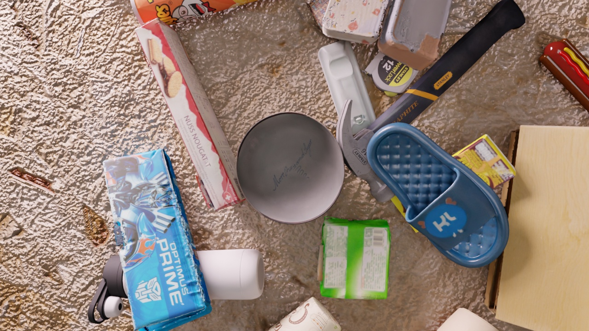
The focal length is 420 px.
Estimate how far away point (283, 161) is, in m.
0.560
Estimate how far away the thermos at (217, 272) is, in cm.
59.0
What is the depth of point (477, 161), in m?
0.541
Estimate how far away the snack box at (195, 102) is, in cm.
59.4
